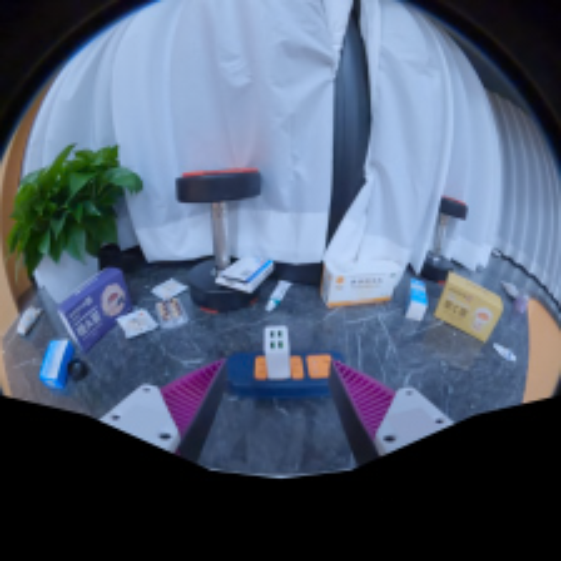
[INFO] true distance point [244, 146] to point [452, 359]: 58.3cm
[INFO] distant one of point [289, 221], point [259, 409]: point [289, 221]
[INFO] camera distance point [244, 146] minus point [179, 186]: 5.0cm
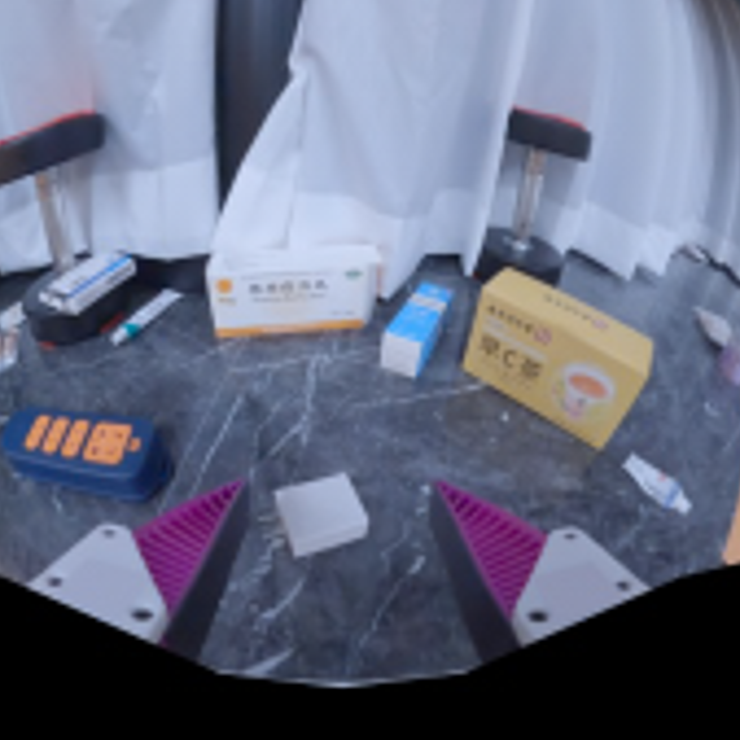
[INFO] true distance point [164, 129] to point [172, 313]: 22.5cm
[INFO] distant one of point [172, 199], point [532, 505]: point [172, 199]
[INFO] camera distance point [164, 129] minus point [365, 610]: 8.9cm
